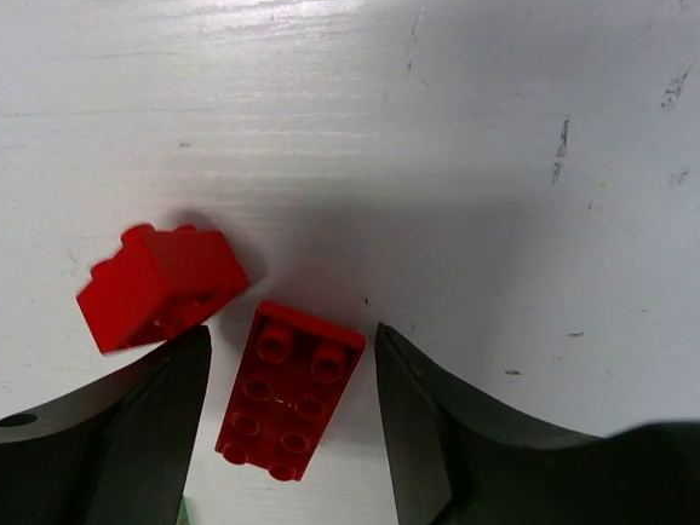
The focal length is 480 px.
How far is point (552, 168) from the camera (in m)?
0.116
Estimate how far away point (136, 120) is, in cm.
12.8
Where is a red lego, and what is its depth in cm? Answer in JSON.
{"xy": [300, 358], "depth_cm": 13.6}
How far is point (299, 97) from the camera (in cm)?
11.8
